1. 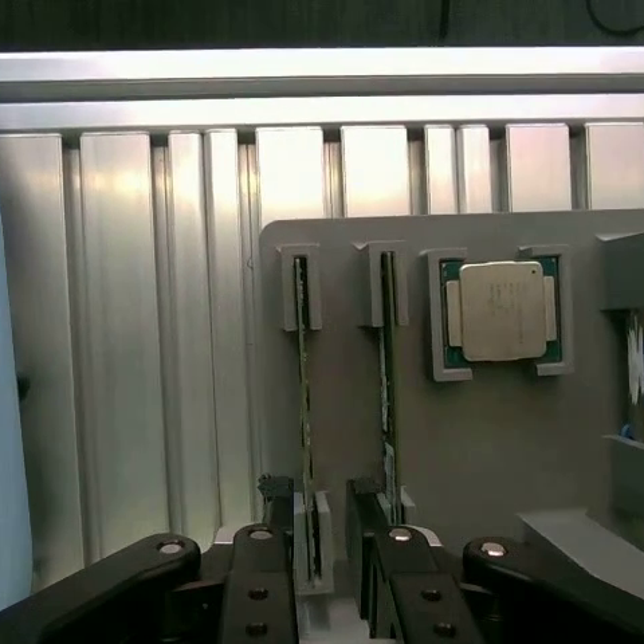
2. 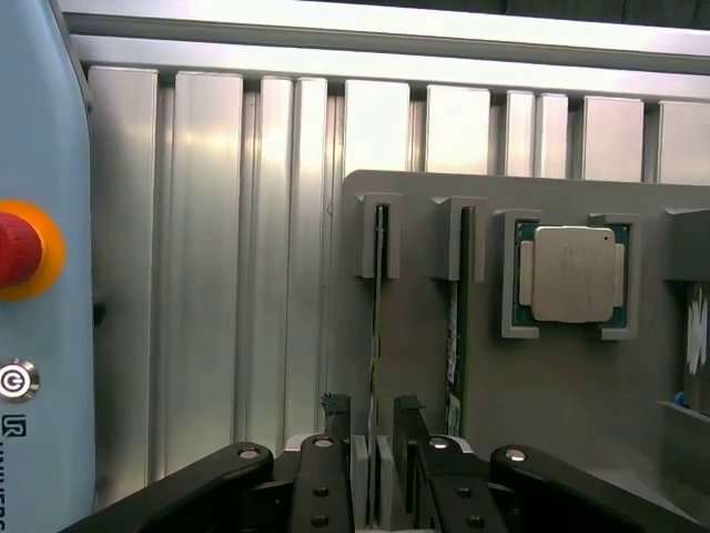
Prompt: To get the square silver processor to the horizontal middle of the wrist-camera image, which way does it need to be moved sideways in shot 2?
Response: left

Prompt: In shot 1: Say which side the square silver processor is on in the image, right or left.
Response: right

